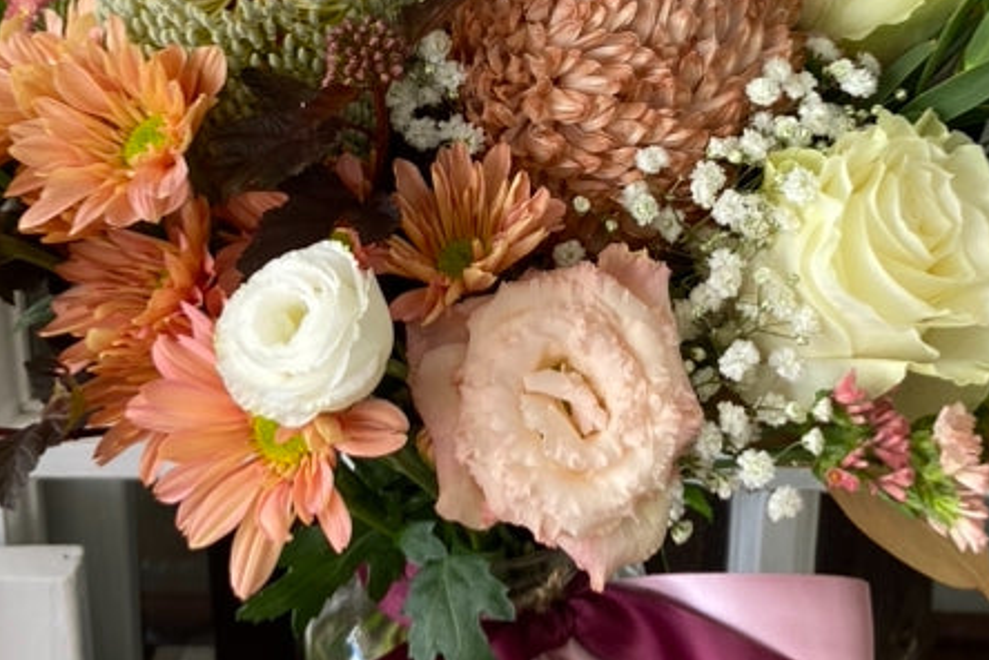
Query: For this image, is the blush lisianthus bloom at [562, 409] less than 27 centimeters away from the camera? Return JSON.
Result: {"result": false}
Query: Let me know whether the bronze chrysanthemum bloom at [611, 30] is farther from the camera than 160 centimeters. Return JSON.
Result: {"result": false}
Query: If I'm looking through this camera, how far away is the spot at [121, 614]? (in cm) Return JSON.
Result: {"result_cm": 102.8}
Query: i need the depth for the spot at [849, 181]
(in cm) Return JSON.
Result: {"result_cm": 65.4}
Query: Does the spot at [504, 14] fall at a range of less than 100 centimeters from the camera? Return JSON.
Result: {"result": true}
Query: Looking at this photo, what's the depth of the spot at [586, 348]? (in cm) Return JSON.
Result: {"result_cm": 64.8}
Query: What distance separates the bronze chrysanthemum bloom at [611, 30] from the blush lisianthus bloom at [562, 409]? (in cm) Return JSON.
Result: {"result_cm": 9.6}
